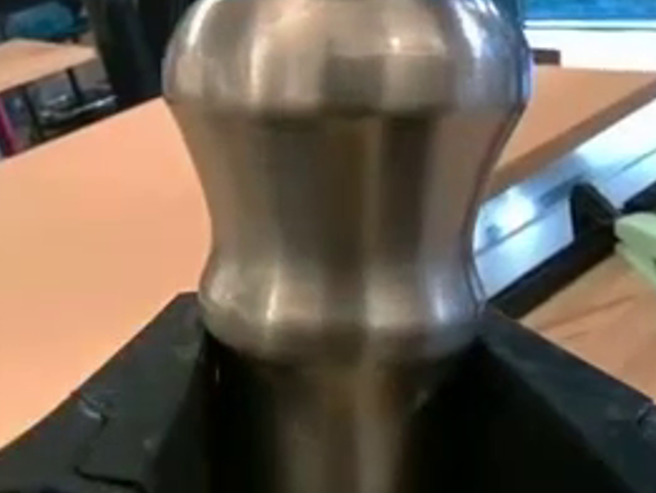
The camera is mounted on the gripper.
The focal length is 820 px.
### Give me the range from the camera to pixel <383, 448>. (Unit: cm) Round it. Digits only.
9

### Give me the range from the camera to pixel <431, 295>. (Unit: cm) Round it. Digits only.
9

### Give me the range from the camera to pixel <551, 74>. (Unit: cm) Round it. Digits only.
104

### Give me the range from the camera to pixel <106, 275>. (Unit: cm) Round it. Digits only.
78

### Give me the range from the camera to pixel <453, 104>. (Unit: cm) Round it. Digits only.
8

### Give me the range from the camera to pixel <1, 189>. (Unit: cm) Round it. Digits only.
111

